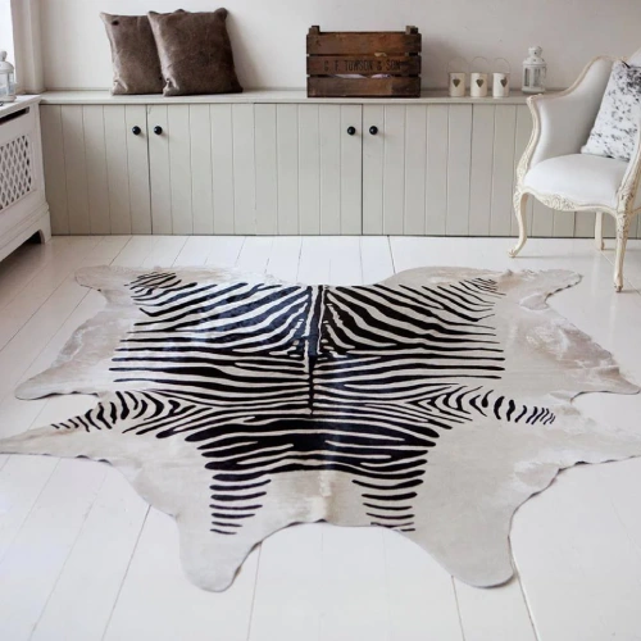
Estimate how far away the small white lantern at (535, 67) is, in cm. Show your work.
Opposite edges: (534, 46), (533, 93)
True span ≈ 23.6 cm
Span in the image = sqrt((534 - 533)^2 + (93 - 46)^2) = 47 px
Focal length ≈ 1010 px
Distance from the camera = focal length * true span / span in the image = 1010 * 23.6 / 47 = 507.1 cm
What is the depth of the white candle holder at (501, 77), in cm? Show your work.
Opposite edges: (501, 56), (500, 98)
True span ≈ 20.3 cm
Span in the image = sqrt((501 - 500)^2 + (98 - 56)^2) = 42 px
Distance from the camera = focal length * true span / span in the image = 1010 * 20.3 / 42 = 488.2 cm
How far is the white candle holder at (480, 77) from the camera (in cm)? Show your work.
Opposite edges: (479, 56), (479, 97)
True span ≈ 20.3 cm
Span in the image = 97 - 56 = 41 px
Distance from the camera = focal length * true span / span in the image = 1010 * 20.3 / 41 = 500.1 cm
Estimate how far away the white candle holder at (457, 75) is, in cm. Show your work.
Opposite edges: (457, 57), (458, 97)
True span ≈ 19.4 cm
Span in the image = sqrt((458 - 457)^2 + (97 - 57)^2) = 40 px
Distance from the camera = focal length * true span / span in the image = 1010 * 19.4 / 40 = 489.9 cm
